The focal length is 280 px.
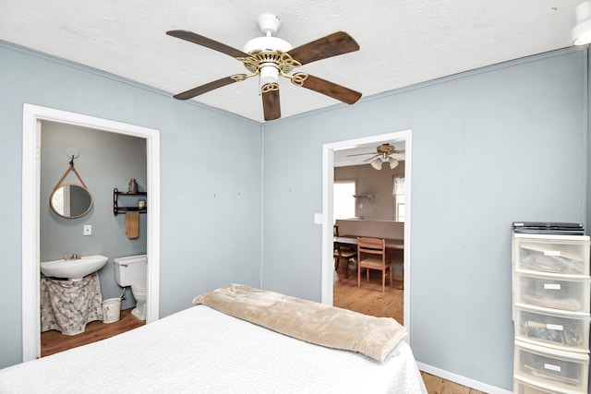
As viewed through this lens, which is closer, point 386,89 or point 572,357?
point 572,357

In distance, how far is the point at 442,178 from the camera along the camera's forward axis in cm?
235

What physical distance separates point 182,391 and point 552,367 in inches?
82.3

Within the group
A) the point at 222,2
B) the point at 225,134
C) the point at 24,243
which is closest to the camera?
the point at 222,2

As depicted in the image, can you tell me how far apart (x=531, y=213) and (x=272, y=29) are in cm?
212

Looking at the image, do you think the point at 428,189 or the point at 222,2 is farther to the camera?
the point at 428,189

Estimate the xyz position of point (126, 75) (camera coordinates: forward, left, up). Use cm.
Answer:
(230, 138, 99)

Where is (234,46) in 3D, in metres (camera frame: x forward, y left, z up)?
(1.85, 0.40, 0.99)

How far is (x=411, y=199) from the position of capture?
2.51 meters

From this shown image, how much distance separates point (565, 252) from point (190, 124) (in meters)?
3.11

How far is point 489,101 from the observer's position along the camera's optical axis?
215 centimetres

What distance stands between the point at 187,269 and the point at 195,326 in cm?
112

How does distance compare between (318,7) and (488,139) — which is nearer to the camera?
(318,7)

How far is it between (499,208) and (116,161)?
4.03m

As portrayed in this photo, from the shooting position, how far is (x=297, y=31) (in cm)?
167

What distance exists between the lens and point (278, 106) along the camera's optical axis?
1.76 m

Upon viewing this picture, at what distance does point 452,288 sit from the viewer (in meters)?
2.29

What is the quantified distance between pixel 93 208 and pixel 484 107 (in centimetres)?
408

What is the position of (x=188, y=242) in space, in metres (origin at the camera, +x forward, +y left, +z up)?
(2.86, 1.08, -0.46)

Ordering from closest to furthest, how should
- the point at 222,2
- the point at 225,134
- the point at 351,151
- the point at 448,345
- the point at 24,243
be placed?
the point at 222,2
the point at 24,243
the point at 448,345
the point at 225,134
the point at 351,151

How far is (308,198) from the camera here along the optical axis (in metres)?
3.20

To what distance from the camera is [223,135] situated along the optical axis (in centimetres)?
318

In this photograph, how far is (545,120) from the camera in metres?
1.96
